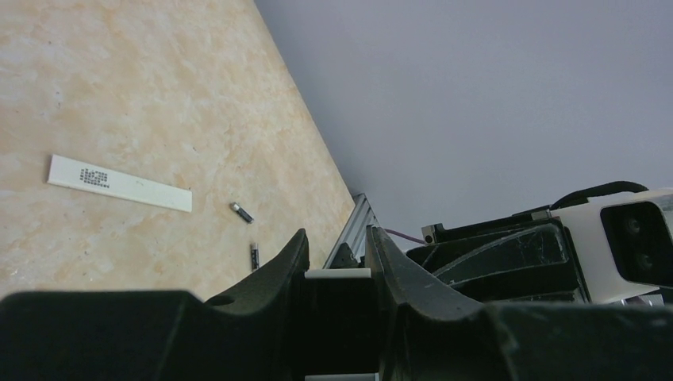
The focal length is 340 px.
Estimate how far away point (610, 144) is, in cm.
71.0
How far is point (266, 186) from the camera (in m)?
0.58
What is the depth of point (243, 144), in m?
0.56
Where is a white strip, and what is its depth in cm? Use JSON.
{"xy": [75, 175], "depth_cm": 32.4}
